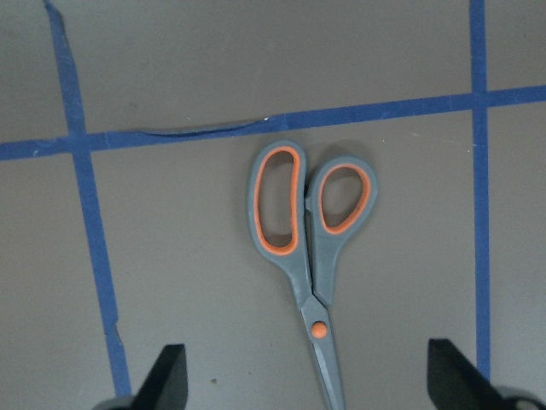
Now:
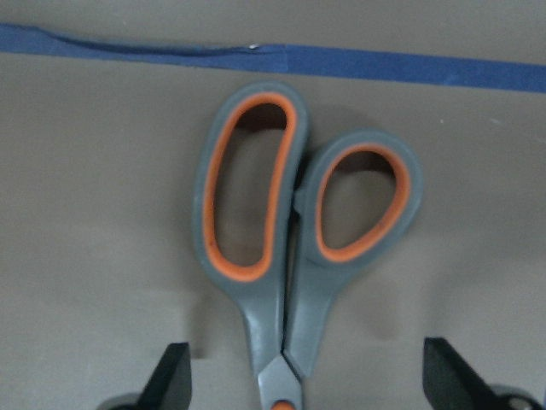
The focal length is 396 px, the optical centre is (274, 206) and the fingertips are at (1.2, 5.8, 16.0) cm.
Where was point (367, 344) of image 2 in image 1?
[362, 280]
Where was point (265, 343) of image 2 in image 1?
[302, 289]
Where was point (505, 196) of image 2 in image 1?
[427, 178]
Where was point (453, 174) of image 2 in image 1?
[395, 170]
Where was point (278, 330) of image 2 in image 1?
[308, 279]
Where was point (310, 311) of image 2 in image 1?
[325, 265]
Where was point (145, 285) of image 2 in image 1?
[224, 268]
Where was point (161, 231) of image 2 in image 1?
[229, 234]
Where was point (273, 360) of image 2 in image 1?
[308, 298]
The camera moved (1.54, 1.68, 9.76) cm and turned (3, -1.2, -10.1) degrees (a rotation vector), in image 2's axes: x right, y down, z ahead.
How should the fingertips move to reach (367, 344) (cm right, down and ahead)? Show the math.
Same point in image 1: (362, 280)
Lens distortion: small
Without the rotation = (362, 280) rotated by (-3, 1.2, 10.1) degrees = (355, 317)
Shift in y = 317 - 344 = -27 px
Pixels from centre = 317 - 206 = 111 px
Depth = (focal length * move down - pixels from centre * move ahead) / shift = (396 * 1.68 - 111 * 9.76) / (-27) = (665.28 - 1083.36) / (-27) = -418.08 / (-27) = 15.5 cm
Right of the camera = (x - centre x) * depth / focal length = (367 - 274) * 15.5 / 396 = 3.6 cm
Down from the camera = (y - centre y) * depth / focal length = (344 - 206) * 15.5 / 396 = 5.4 cm
From the fingertips = (right, down, depth) - fingertips = (3.6, 5.4, 15.5) - (1.2, 5.8, 16.0) = (2.4, -0.4, -0.5) cm
Between the fingers? maybe
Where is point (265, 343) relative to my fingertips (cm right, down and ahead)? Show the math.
Same point in image 1: (302, 289)
Lens distortion: small
Without the rotation = (302, 289) rotated by (-3, 1.2, 10.1) degrees = (294, 315)
Shift in x = 294 - 265 = 29 px
Pixels from centre = 294 - 274 = 20 px
Depth = (focal length * move right - pixels from centre * move ahead) / shift = (396 * 1.54 - 20 * 9.76) / 29 = (609.84 - 195.2) / 29 = 414.64 / 29 = 14.3 cm
Right of the camera = (x - centre x) * depth / focal length = (265 - 274) * 14.3 / 396 = -0.3 cm
Down from the camera = (y - centre y) * depth / focal length = (343 - 206) * 14.3 / 396 = 4.9 cm
From the fingertips = (right, down, depth) - fingertips = (-0.3, 4.9, 14.3) - (1.2, 5.8, 16.0) = (-1.5, -0.9, -1.7) cm
Between the fingers? maybe
